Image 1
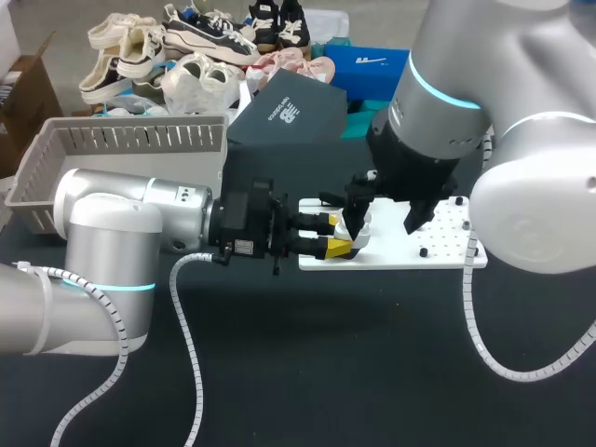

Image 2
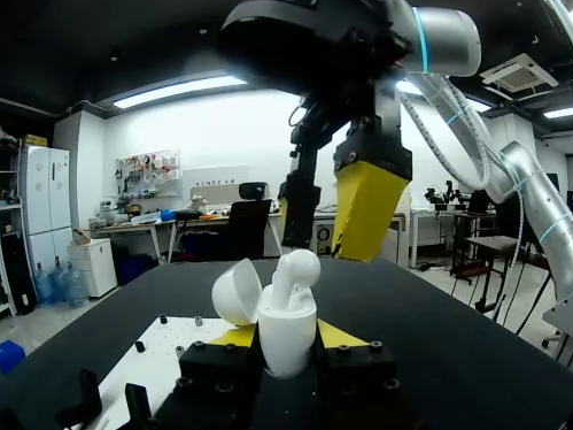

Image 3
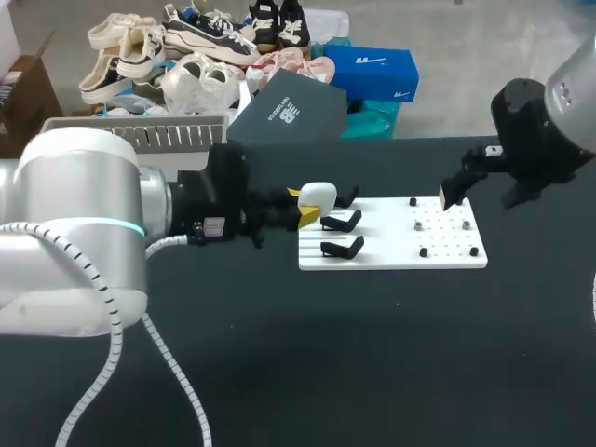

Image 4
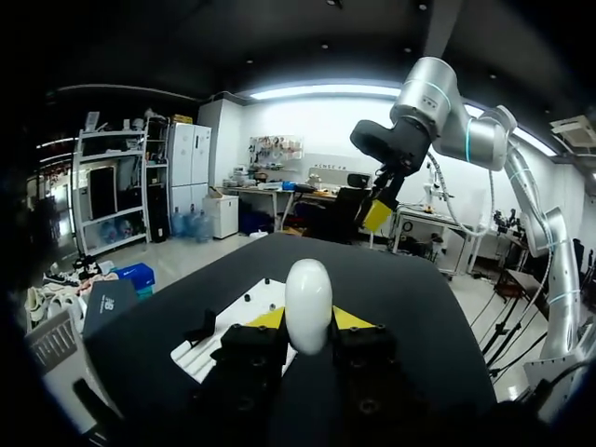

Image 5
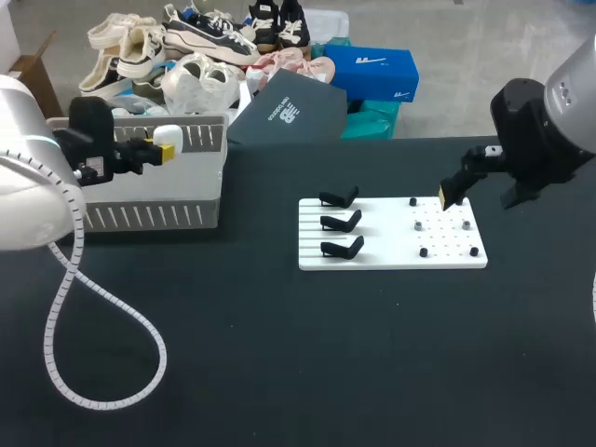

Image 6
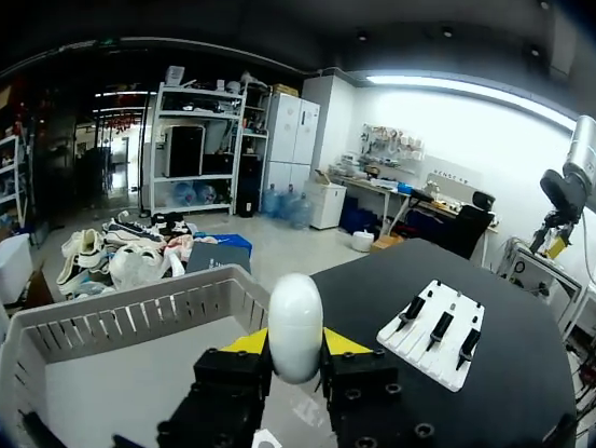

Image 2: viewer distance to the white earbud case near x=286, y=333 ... 9.5cm
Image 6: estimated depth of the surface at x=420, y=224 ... 249.4cm
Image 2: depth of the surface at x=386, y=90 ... 9.2cm
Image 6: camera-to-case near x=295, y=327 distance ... 9.0cm
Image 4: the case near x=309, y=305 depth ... 10.0cm
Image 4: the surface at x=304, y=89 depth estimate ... 250.5cm
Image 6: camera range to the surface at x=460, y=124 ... 242.8cm
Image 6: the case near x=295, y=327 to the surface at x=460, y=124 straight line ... 361.5cm
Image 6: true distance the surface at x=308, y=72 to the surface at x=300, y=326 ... 454.1cm
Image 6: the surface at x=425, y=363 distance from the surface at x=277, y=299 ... 27.6cm
